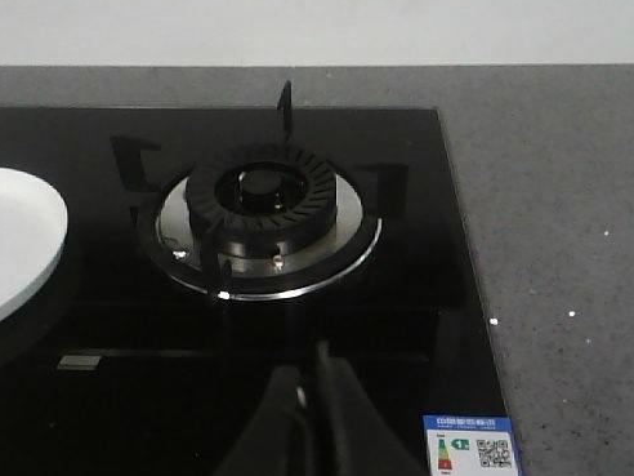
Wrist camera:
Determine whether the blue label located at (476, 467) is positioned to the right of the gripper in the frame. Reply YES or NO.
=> YES
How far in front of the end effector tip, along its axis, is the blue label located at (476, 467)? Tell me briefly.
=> 164 millimeters.
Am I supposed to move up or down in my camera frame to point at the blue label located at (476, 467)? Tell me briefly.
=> Direction: down.
